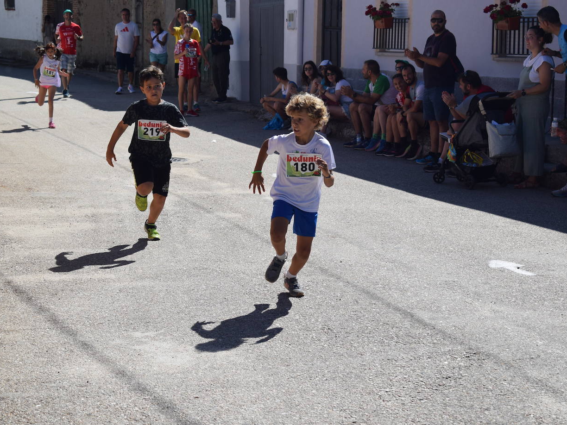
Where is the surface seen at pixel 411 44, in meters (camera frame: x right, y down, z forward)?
(2.36, -3.10, 15.25)

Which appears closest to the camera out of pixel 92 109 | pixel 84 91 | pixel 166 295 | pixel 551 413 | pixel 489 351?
pixel 551 413

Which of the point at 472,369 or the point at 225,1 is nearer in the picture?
the point at 472,369

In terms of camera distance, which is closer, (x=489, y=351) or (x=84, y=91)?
(x=489, y=351)

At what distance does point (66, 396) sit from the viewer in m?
4.08

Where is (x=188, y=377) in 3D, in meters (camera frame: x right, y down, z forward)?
(-0.50, 0.87, 4.39)

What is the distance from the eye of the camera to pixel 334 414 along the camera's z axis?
3967 millimetres

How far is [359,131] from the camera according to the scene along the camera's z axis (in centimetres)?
1393

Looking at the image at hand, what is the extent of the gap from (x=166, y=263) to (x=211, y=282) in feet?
2.23

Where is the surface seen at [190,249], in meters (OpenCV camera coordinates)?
(-0.81, 0.32, 7.21)

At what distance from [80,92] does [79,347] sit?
59.5 ft

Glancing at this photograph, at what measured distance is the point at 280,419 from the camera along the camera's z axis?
3.90 m

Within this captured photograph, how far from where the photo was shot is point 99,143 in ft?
44.2

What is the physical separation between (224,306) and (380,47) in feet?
37.8

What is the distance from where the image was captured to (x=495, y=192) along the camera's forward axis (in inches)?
403

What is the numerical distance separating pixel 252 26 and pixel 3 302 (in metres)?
15.8

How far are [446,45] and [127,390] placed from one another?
9016mm

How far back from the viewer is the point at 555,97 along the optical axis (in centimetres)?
1213

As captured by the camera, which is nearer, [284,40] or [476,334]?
[476,334]

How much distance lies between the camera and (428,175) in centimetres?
1143

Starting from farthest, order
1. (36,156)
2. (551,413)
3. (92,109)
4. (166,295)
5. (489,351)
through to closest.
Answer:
(92,109) > (36,156) > (166,295) > (489,351) > (551,413)

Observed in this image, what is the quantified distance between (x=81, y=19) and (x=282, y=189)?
88.2ft

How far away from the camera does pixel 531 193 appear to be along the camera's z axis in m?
10.2
